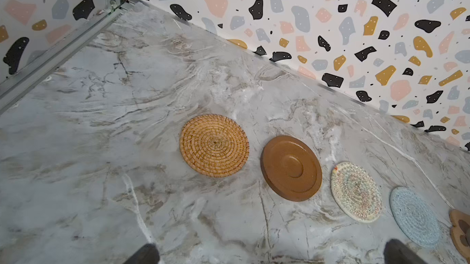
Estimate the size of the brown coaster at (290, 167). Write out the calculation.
Physical size ≈ 10.8 cm
Edge pixels: (266, 144), (315, 193)
Size in pixels = √((315 - 266)² + (193 - 144)²) = 69 px
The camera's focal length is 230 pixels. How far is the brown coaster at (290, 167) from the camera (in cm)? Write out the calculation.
Distance from the camera = focal length · physical size / size in pixels = 230 · 10.8 / 69 = 36.0 cm
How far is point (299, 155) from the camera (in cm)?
40.3
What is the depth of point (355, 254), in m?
0.347
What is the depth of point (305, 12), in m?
0.498
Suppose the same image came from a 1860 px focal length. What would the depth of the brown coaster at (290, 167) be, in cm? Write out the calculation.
Distance from the camera = focal length · physical size / size in pixels = 1860 · 10.8 / 69 = 291.1 cm
